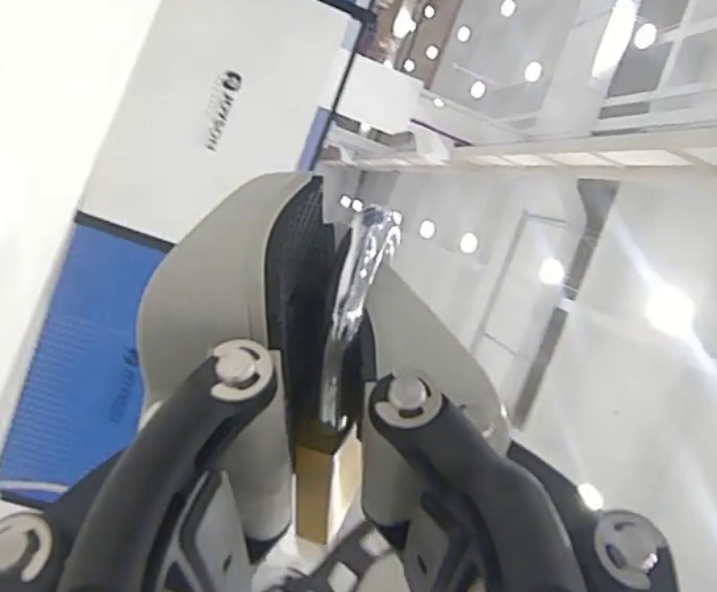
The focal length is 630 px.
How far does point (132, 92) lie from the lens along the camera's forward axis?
3.166 meters

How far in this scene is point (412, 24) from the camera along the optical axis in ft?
24.251

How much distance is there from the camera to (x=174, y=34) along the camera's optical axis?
10.254ft

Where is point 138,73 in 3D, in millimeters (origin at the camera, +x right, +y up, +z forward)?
(-1148, 1162, 3149)

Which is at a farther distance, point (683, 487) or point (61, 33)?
point (683, 487)

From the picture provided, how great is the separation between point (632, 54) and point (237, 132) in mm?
4379

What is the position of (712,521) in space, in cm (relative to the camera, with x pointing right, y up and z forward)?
(274.7, -175.0, 502.1)

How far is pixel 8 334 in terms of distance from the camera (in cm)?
54.0

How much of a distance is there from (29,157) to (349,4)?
10.342ft

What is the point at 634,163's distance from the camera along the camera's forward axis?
5.805 meters

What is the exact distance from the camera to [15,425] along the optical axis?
3.472 metres

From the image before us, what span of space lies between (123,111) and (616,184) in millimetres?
4803

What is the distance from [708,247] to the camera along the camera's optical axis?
5317 mm

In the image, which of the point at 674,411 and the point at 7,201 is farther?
the point at 674,411

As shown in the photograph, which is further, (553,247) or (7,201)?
(553,247)

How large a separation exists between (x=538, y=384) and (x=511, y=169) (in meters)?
2.379

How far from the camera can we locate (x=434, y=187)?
795.2 cm

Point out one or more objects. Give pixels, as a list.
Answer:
- brass lock (316, 486)
